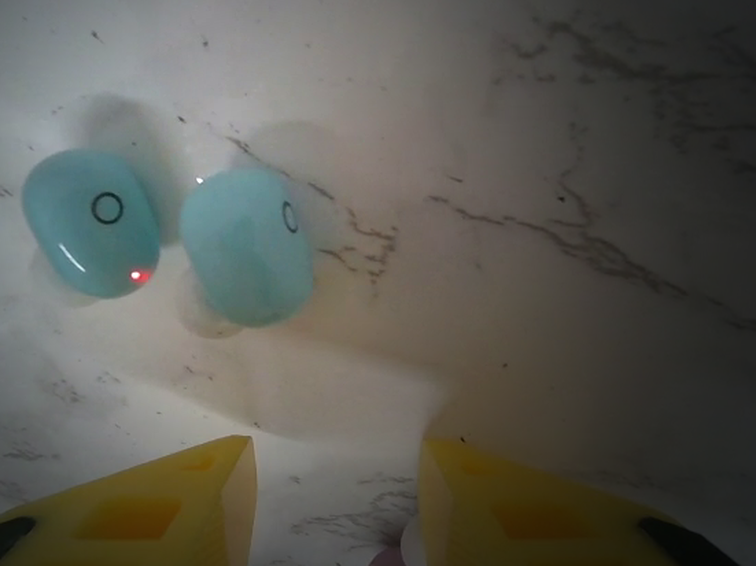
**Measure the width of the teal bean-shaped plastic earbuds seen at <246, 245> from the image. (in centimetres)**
I'd put it at 1.4cm.

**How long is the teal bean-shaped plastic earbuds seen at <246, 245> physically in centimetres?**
Somewhere around 2.0cm.

